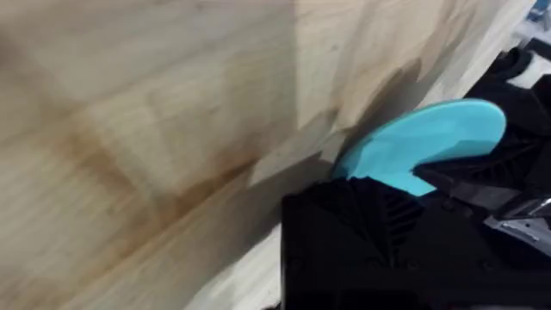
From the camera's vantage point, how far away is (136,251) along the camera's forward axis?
0.279 feet

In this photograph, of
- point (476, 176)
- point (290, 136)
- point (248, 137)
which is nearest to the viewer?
point (248, 137)

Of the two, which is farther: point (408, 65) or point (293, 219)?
point (408, 65)

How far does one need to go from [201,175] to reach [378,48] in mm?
94

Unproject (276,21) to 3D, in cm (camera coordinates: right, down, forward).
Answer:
(0.1, -3.1, 7.1)

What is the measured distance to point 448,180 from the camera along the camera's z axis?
0.737 ft

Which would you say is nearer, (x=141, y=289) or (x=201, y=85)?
(x=201, y=85)

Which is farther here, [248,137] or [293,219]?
[293,219]

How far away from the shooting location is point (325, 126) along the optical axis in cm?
13.9

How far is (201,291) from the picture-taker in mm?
147

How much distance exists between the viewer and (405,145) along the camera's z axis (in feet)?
0.672

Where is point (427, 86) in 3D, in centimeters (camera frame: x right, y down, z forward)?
(13.8, -6.4, 28.0)

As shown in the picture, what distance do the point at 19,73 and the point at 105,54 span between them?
1.1 cm

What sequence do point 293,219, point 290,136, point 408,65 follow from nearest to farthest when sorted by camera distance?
point 290,136, point 293,219, point 408,65

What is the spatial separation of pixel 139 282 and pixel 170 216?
2.7 cm

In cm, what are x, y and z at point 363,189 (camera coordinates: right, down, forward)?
(5.0, 1.7, 17.2)

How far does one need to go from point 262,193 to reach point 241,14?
8.1 cm

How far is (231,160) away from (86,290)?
0.050 meters

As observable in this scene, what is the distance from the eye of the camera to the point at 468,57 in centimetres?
38.3

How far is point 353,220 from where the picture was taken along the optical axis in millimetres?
154

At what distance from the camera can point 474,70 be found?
552 millimetres

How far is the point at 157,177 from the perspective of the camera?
73 mm

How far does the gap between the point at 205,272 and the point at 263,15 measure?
0.109 m
